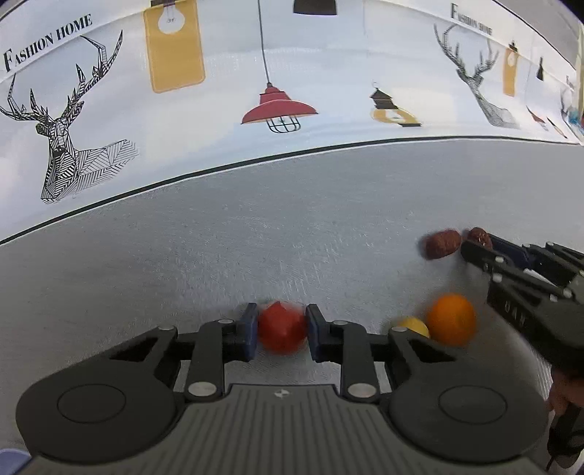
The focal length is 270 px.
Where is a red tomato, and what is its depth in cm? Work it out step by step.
Pixel: (280, 325)
Edges: (282, 304), (282, 354)
Span in pixels = 354 − 304 = 50 px
Actual span ≈ 2.6 cm
Distance = focal length × actual span ÷ span in pixels = 270 × 2.6 ÷ 50 = 14.0 cm
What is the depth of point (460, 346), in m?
0.151
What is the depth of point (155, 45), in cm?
21.2
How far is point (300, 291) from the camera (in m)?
0.178
